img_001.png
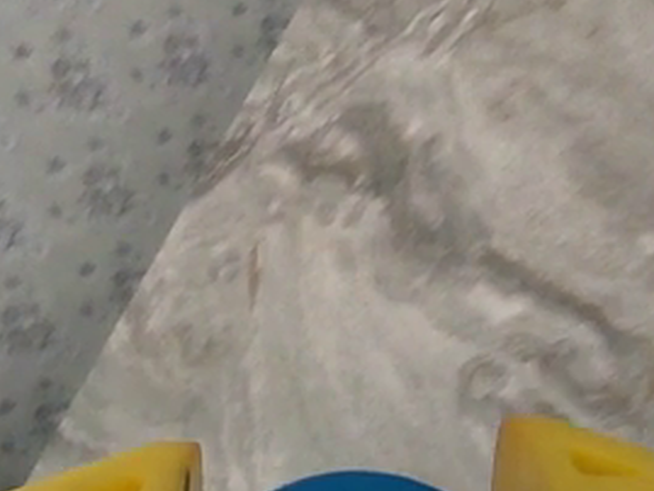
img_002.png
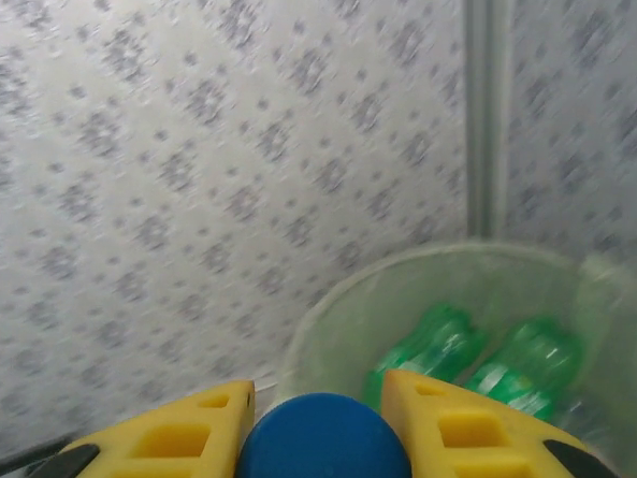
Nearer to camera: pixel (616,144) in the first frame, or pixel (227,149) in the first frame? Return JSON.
{"result": "pixel (616,144) in the first frame"}
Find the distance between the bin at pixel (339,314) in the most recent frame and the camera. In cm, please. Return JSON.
{"result_cm": 37.1}
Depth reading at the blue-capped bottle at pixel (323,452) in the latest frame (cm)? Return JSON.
{"result_cm": 6.7}
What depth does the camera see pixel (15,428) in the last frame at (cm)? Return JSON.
{"result_cm": 61.4}
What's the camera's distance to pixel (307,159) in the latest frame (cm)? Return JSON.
{"result_cm": 51.0}
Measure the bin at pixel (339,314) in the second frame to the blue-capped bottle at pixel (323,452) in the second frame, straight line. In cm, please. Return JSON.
{"result_cm": 30.5}
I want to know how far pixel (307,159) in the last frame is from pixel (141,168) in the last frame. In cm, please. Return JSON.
{"result_cm": 19.1}
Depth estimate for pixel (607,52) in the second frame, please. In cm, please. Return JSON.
{"result_cm": 34.5}
